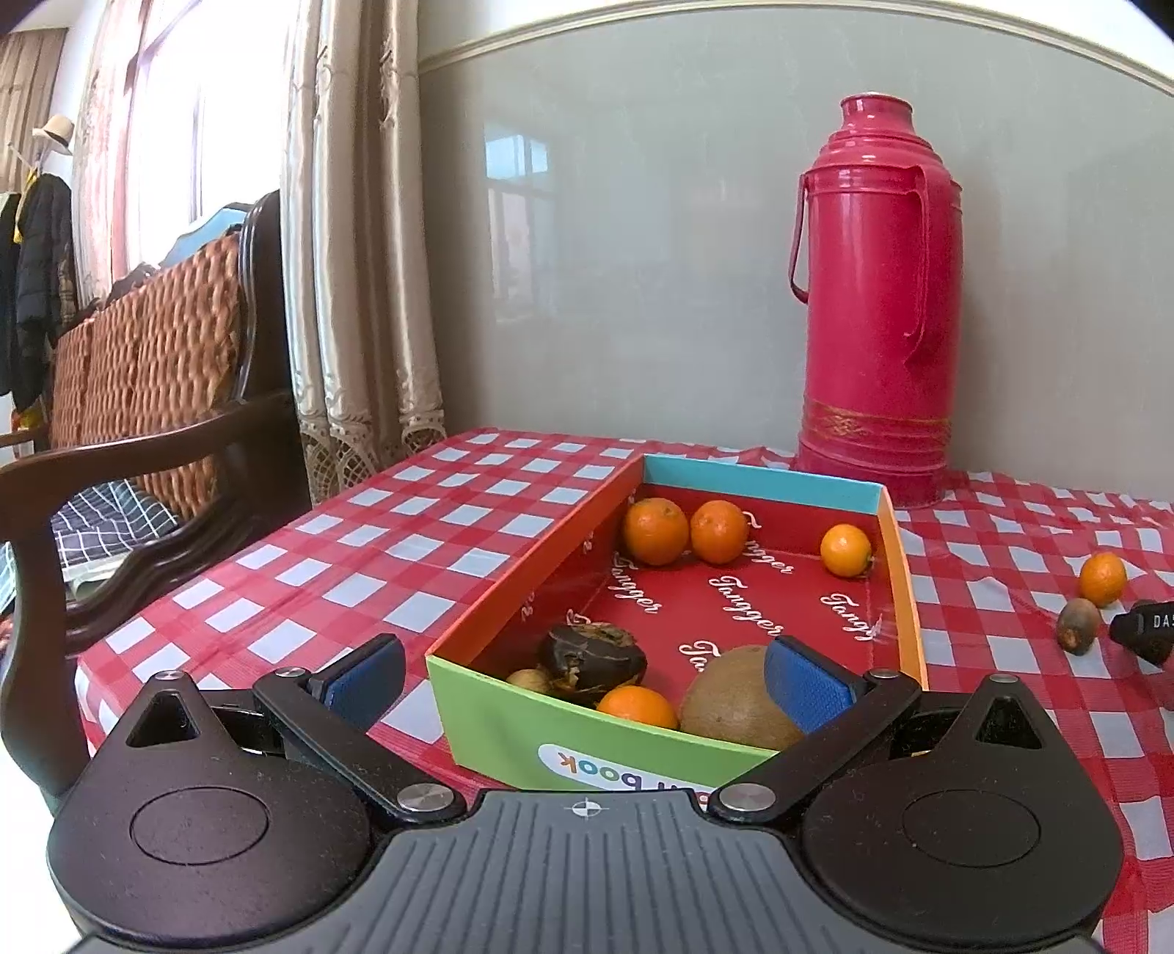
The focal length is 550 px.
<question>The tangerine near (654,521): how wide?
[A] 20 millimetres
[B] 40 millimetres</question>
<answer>[B]</answer>
